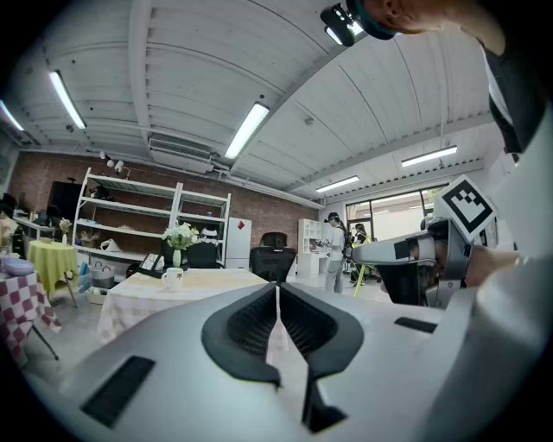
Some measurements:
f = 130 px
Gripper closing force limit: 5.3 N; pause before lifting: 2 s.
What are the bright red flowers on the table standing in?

The flowers are white, in a light-coloured vase.

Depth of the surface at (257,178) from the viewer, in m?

3.71 meters

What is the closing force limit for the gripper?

5.3 N

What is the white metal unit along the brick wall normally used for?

It is normally used for storing or displaying things on its shelves.

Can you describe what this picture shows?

A wide-angle view past a gripper's dark jaws shows a large room with cloth-covered tables, flowers, white shelving, a brick wall and people in the background.

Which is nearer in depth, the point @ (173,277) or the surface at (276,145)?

the point @ (173,277)

